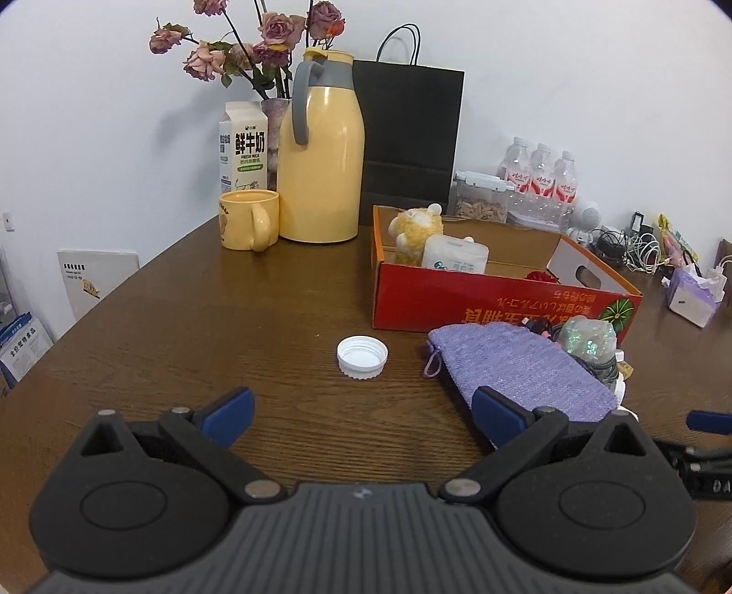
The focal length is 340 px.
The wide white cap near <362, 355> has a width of 4.0 centimetres.
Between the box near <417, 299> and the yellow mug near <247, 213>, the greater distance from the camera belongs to the yellow mug.
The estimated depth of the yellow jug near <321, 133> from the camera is 45.0 centimetres.
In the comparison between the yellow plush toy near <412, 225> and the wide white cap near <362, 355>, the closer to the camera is the wide white cap.
